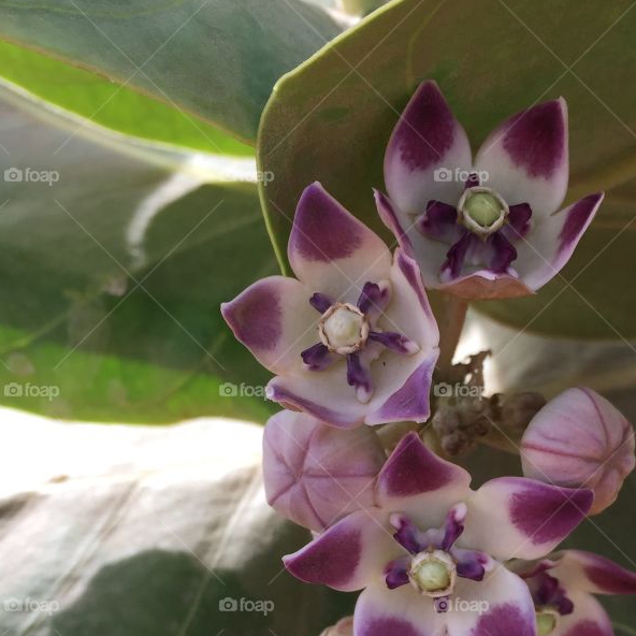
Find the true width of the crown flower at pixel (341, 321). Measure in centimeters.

3.0 cm.

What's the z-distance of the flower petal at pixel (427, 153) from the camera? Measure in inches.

10.7 in.

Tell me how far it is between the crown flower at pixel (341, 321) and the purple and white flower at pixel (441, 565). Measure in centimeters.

3.3 cm.

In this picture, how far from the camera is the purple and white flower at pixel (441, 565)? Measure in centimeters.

26.9 cm.

